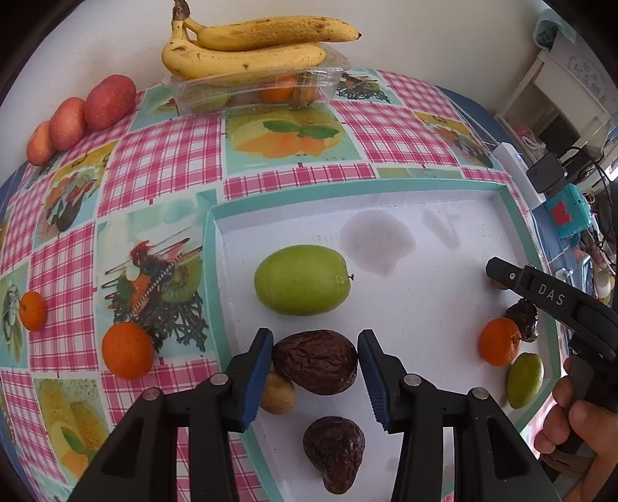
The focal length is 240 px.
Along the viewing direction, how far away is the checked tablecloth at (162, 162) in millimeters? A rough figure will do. Approx. 160 millimeters
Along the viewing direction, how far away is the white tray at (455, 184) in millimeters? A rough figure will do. Approx. 173 millimeters
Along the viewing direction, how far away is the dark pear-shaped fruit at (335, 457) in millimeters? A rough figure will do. Approx. 93 millimeters
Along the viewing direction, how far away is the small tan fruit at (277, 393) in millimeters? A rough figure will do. Approx. 108 millimeters
